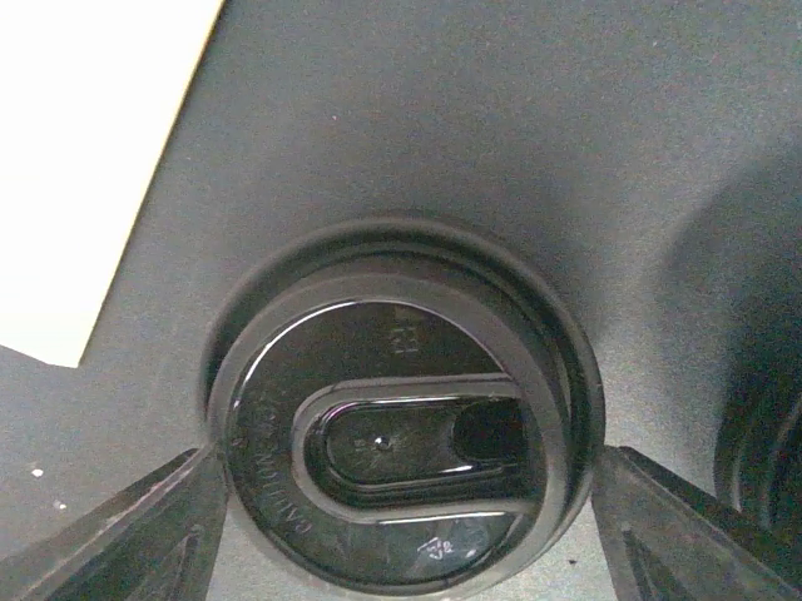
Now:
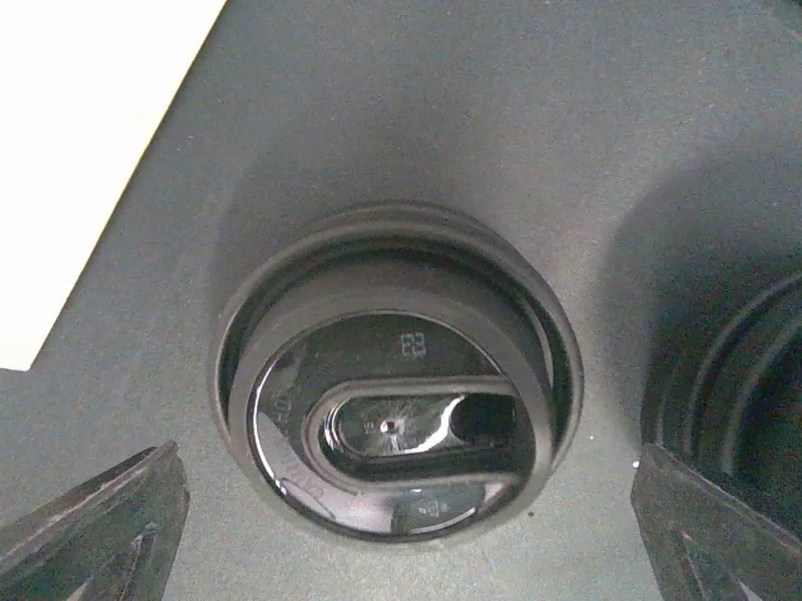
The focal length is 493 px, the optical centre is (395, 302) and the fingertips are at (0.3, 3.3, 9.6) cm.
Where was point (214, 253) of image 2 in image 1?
[226, 260]
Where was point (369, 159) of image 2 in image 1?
[377, 160]
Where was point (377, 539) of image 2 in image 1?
[371, 587]
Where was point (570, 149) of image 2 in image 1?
[613, 140]
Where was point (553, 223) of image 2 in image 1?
[593, 230]
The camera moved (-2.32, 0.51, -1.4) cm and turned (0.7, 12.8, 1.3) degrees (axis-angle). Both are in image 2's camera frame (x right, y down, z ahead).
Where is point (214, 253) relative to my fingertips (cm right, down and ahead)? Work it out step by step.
In image 1: (226, 260)
Lens distortion: small
With the camera's turn undone = (226, 260) rotated by (-0.7, -12.8, -1.3) degrees = (90, 267)
Shift in x = 90 - 214 = -124 px
Pixels from centre = 90 - 395 = -305 px
Depth = (focal length * move right - pixels from centre * move ahead) / shift = (493 * (-2.32) - (-305) * (-1.4)) / (-124) = (-1143.76 - 427) / (-124) = -1570.76 / (-124) = 12.7 cm
Right of the camera = (x - centre x) * depth / focal length = (214 - 395) * 12.7 / 493 = -4.7 cm
Down from the camera = (y - centre y) * depth / focal length = (253 - 302) * 12.7 / 493 = -1.3 cm
From the fingertips = (right, down, depth) - fingertips = (-4.7, -1.3, 12.7) - (0.3, 3.3, 9.6) = (-5.0, -4.6, 3.1) cm
Would the fingertips close on that exact spot? no
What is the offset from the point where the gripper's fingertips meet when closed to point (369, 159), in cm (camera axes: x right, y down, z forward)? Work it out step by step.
In image 1: (377, 160)
Lens distortion: small
With the camera's turn undone = (377, 160) rotated by (-0.7, -12.8, -1.3) degrees = (261, 163)
Shift in x = 261 - 369 = -108 px
Pixels from centre = 261 - 395 = -134 px
Depth = (focal length * move right - pixels from centre * move ahead) / shift = (493 * (-2.32) - (-134) * (-1.4)) / (-108) = (-1143.76 - 187.6) / (-108) = -1331.36 / (-108) = 12.3 cm
Right of the camera = (x - centre x) * depth / focal length = (369 - 395) * 12.3 / 493 = -0.6 cm
Down from the camera = (y - centre y) * depth / focal length = (159 - 302) * 12.3 / 493 = -3.6 cm
From the fingertips = (right, down, depth) - fingertips = (-0.6, -3.6, 12.3) - (0.3, 3.3, 9.6) = (-0.9, -6.9, 2.7) cm
Would the fingertips close on that exact spot? no
